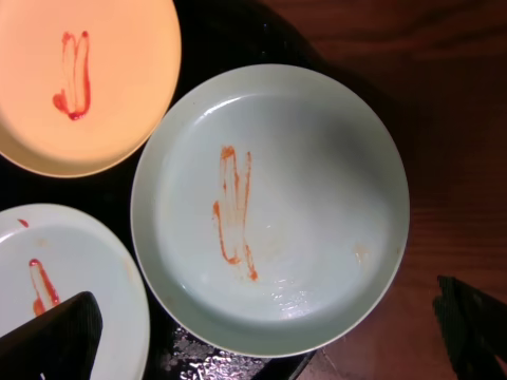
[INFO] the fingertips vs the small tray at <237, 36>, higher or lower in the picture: Lower
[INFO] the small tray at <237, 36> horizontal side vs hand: Left
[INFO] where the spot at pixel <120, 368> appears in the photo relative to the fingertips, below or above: Below
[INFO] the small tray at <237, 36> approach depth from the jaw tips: 0.21 metres
